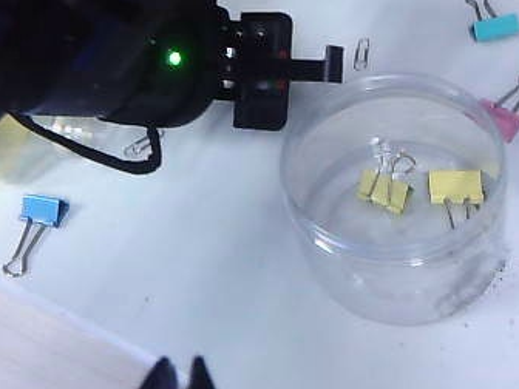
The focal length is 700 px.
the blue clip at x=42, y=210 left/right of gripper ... Left
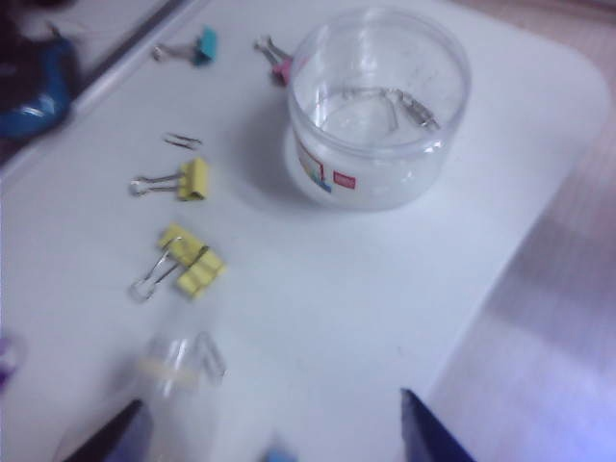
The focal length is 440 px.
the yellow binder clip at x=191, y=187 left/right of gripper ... Left
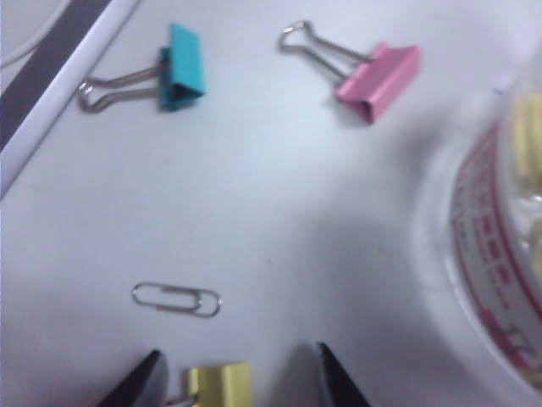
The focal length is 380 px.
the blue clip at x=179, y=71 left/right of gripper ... Left
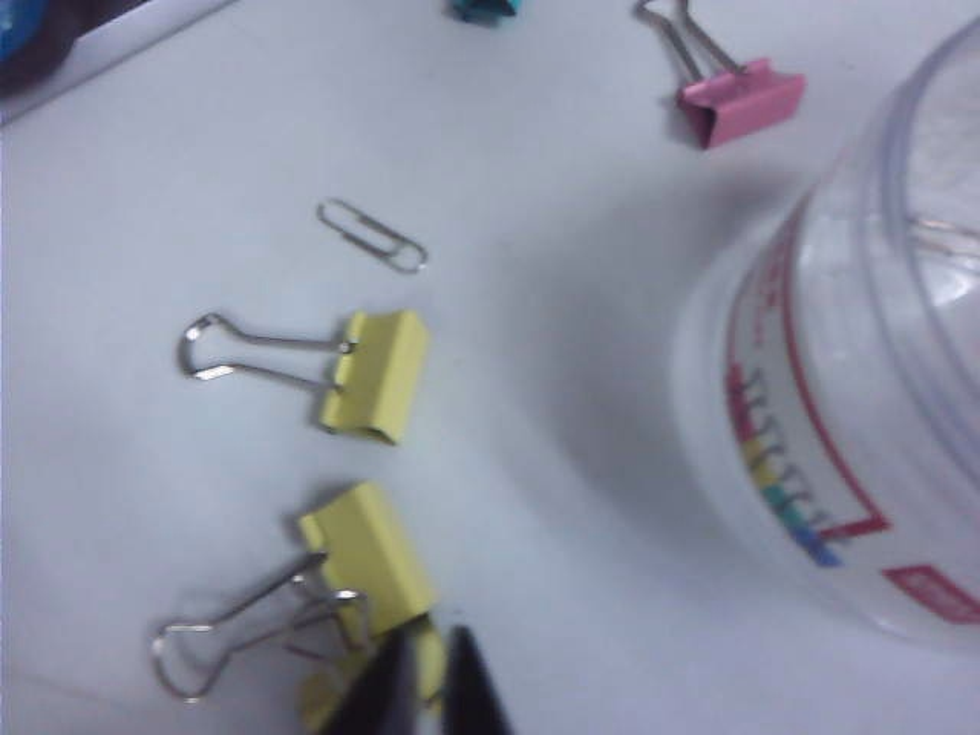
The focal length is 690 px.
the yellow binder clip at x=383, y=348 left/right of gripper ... Left
